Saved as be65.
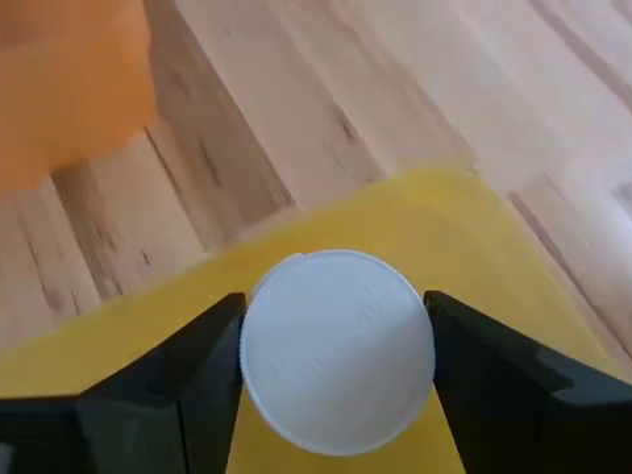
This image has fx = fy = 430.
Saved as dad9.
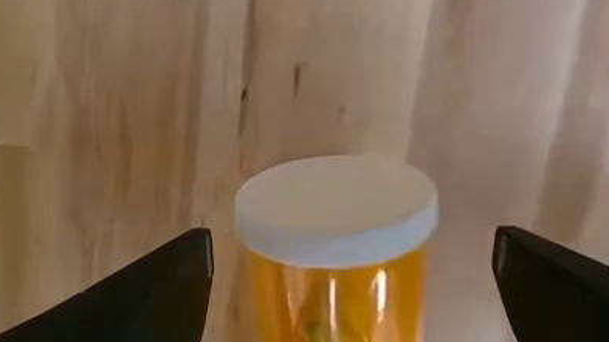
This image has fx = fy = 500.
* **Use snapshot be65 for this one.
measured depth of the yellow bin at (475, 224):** 185 mm
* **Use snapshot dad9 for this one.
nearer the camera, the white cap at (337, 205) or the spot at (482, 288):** the white cap at (337, 205)
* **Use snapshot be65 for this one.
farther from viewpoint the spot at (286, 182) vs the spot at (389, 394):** the spot at (286, 182)
